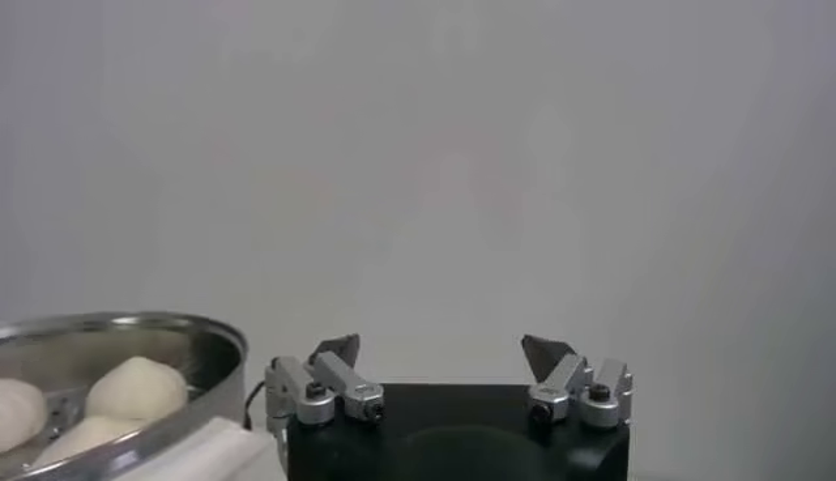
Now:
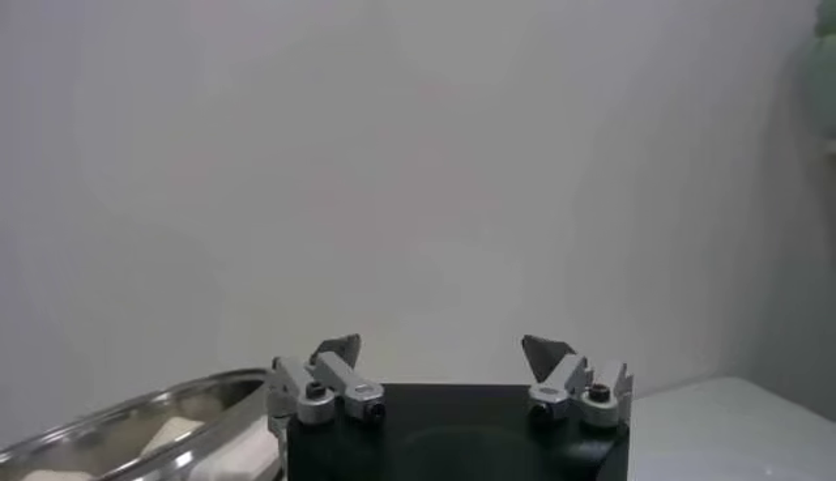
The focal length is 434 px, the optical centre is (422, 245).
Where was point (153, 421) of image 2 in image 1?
[113, 342]
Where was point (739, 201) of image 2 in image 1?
out of view
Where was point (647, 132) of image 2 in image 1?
[799, 197]
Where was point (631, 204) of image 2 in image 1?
[737, 276]
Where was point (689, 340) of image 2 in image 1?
[736, 451]
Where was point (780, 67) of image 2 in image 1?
out of view
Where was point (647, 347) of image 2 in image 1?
[683, 438]
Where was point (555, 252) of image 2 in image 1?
[620, 300]
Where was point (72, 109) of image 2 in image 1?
out of view
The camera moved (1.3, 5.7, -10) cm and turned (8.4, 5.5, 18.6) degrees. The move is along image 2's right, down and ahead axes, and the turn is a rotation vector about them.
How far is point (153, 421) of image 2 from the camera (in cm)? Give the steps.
Match in image 1: (113, 342)
Lens distortion: small
Corrected for the turn = (113, 342) rotated by (-8.4, -5.5, -18.6) degrees = (89, 538)
Shift in y = 538 − 421 = 117 px
Pixels from centre = 538 − 245 = 293 px
Depth = (focal length × move down − pixels from centre × move ahead) / shift = (434 × 5.7 − 293 × (-10)) / 117 = (2473.8 − (-2930)) / 117 = 5403.8 / 117 = 46.2 cm
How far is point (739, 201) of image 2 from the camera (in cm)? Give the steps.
Match in image 1: out of view, so can't triangulate
Estimated depth ≈ 59.5 cm
